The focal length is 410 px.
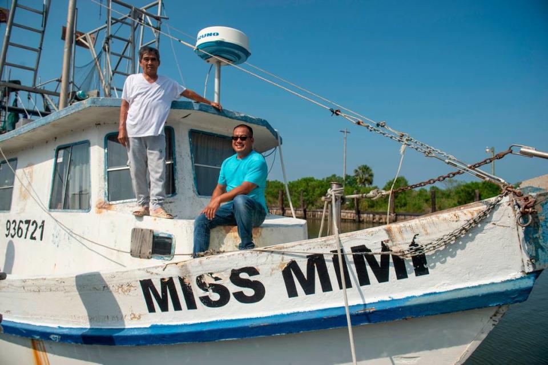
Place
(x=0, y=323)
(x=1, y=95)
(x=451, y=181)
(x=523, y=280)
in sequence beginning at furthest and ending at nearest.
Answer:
(x=451, y=181), (x=1, y=95), (x=0, y=323), (x=523, y=280)

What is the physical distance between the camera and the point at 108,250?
4.04m

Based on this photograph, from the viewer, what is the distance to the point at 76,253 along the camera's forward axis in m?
4.36

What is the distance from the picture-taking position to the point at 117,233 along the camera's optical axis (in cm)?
400

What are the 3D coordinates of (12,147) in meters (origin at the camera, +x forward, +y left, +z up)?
(5.68, 3.65, 0.49)

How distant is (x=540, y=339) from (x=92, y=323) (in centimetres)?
682

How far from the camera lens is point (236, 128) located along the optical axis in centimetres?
370

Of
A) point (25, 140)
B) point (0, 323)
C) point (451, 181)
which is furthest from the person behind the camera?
point (451, 181)

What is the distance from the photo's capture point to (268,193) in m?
36.8

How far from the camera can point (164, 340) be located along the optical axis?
327 centimetres

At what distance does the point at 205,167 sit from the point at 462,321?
2993 millimetres

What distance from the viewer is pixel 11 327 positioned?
4.14m

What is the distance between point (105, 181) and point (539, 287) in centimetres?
984

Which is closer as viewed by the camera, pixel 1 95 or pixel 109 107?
pixel 109 107

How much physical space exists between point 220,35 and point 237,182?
1.87m

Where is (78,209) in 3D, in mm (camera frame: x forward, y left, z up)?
(4562, 2191, -301)

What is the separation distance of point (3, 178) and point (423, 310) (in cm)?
623

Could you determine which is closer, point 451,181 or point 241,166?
point 241,166

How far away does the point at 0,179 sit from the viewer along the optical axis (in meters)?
6.27

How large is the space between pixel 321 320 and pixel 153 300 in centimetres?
139

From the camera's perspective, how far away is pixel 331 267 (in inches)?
118

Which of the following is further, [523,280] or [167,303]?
[167,303]

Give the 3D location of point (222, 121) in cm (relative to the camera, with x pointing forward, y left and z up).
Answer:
(452, 57, 68)
